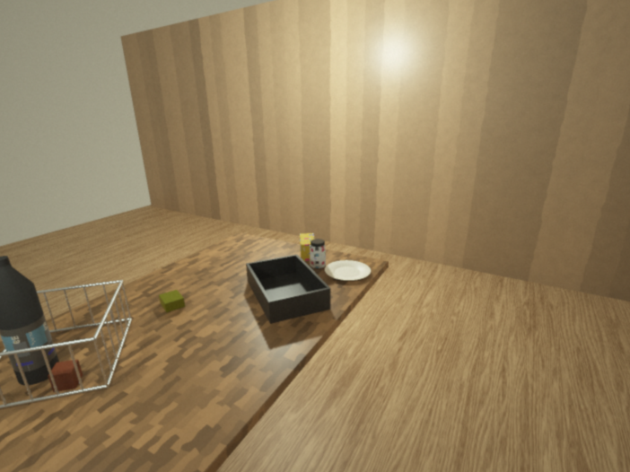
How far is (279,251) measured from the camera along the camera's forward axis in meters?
1.580

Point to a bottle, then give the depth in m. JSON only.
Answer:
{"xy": [20, 320], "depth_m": 0.770}

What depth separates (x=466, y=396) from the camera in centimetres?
191.6

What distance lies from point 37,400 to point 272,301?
0.588 metres

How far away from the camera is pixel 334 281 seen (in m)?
1.303

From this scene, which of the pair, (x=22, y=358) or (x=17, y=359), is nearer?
(x=17, y=359)

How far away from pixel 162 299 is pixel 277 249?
1.964ft

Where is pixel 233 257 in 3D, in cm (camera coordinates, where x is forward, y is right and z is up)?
(153.0, -35.5, -9.5)

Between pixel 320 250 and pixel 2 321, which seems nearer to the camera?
pixel 2 321

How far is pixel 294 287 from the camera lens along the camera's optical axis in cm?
125.5

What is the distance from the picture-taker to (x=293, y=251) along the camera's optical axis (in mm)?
1577

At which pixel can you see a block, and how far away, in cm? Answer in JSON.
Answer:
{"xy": [171, 301], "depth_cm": 111.5}

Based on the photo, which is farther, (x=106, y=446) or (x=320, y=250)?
(x=320, y=250)

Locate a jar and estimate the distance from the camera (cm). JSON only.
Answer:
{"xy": [318, 253], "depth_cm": 137.6}

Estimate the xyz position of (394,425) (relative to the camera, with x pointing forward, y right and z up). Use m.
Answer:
(1.739, 0.387, -0.931)

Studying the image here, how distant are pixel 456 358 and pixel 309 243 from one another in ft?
4.479

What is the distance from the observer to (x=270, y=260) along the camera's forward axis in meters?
1.311

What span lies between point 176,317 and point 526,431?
1704 millimetres

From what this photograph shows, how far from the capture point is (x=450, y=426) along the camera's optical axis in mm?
1734

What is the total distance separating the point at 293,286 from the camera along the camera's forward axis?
4.139ft
